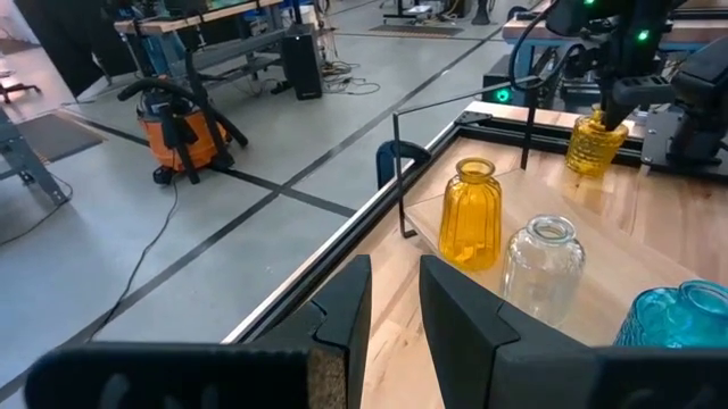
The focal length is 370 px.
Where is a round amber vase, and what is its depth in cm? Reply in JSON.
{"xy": [595, 143], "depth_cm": 54.9}
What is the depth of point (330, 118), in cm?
310.2
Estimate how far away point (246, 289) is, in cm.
161.7
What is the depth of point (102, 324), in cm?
153.4
